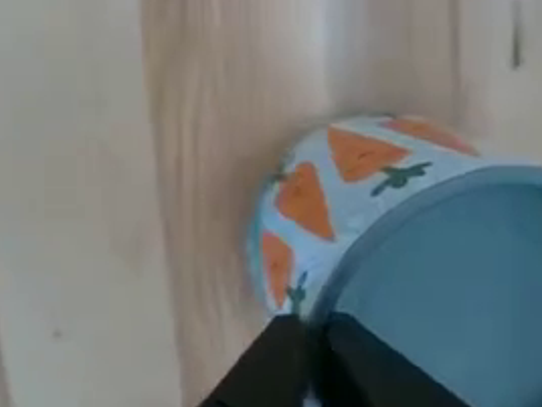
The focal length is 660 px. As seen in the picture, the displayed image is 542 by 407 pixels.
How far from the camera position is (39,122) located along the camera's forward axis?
0.496ft

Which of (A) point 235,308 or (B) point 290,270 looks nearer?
(B) point 290,270

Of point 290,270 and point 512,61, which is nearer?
point 290,270

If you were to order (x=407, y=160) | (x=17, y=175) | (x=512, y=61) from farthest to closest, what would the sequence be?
(x=512, y=61), (x=17, y=175), (x=407, y=160)

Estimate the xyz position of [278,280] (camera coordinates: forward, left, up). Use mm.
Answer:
(129, -1, -15)

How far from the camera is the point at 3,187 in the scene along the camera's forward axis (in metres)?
0.151

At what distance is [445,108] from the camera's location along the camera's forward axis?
0.562ft

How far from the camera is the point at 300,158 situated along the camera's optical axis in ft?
0.497

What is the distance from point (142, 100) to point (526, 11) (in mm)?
100

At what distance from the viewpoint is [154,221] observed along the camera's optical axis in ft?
0.525

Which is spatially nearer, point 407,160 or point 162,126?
point 407,160

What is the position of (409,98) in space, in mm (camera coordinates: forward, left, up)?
(169, -35, 26)

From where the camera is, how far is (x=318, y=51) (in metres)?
0.162

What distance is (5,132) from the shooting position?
15.0 centimetres

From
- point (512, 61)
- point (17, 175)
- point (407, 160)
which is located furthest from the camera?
point (512, 61)

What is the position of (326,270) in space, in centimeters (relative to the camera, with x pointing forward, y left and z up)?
(10.4, -0.9, -1.1)

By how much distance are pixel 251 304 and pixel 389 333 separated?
5.4 centimetres

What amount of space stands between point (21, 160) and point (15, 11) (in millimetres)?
34

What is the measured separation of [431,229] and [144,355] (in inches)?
3.25

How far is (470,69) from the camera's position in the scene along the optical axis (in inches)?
6.73

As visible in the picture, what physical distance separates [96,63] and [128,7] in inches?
0.59

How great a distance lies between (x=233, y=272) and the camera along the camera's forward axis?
0.166 meters

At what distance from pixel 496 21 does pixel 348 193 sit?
0.080m
